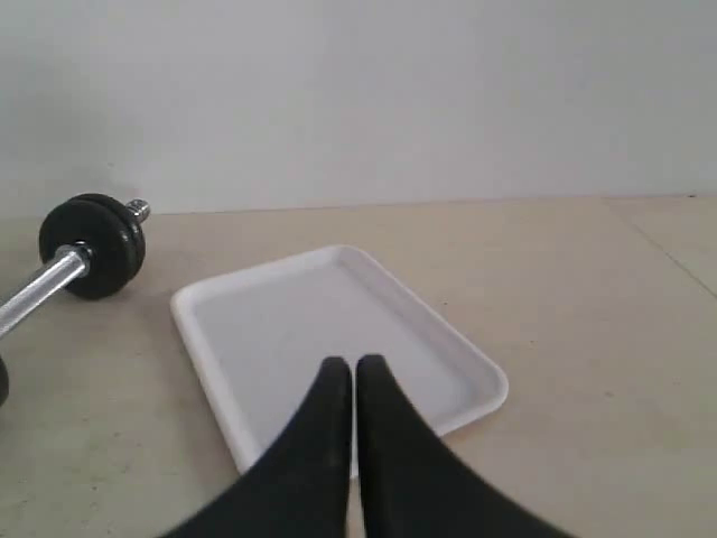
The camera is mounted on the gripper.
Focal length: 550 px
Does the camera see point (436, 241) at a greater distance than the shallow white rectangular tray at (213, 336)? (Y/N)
Y.
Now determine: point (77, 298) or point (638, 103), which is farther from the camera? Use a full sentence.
Comparing point (638, 103) and point (77, 298), the more distant object is point (638, 103).
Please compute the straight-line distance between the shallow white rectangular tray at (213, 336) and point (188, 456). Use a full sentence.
Point (188, 456) lies at a distance from the shallow white rectangular tray at (213, 336) of about 12.5 cm.
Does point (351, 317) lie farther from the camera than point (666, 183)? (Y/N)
N.
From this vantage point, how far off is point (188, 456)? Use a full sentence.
Point (188, 456) is at a depth of 36.0 cm.
